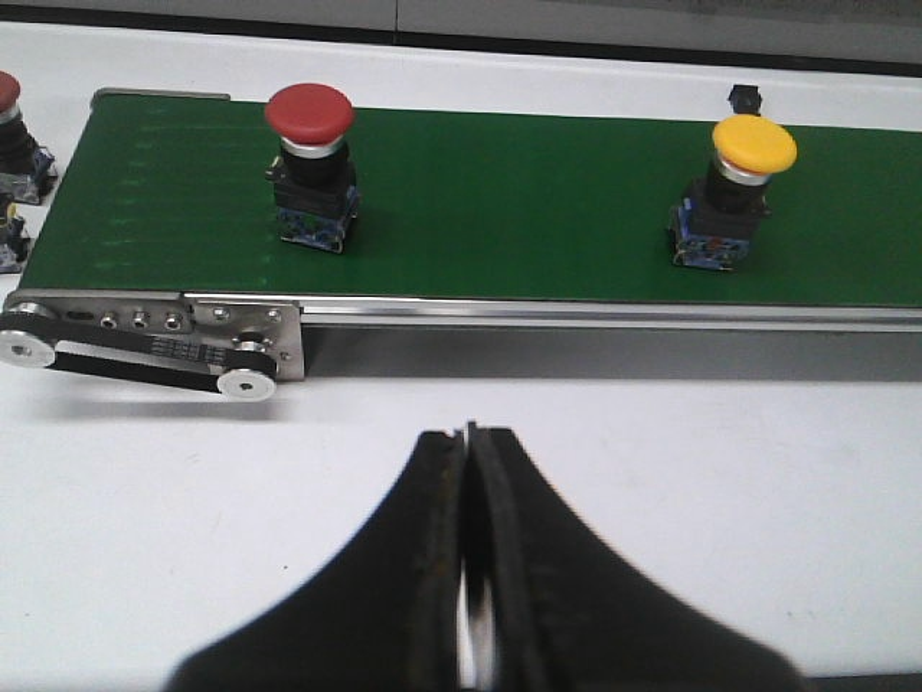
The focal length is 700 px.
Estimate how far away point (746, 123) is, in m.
0.340
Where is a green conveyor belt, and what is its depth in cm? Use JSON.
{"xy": [539, 208], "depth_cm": 39.3}
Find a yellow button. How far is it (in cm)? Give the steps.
Position in the image: (757, 144)
Opposite edges: (715, 129), (795, 159)
Apparent span = sqrt((795 - 715)^2 + (159 - 129)^2) = 85 px
True span ≈ 3.8 cm
Distance = focal length * true span / apparent span = 700 * 3.8 / 85 = 31.3 cm
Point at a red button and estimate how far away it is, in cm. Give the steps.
Position in the image: (309, 114)
Opposite edges: (265, 114), (353, 114)
Apparent span = 353 - 265 = 88 px
True span ≈ 3.8 cm
Distance = focal length * true span / apparent span = 700 * 3.8 / 88 = 30.2 cm
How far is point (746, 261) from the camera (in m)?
0.383
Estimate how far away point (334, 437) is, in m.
0.372
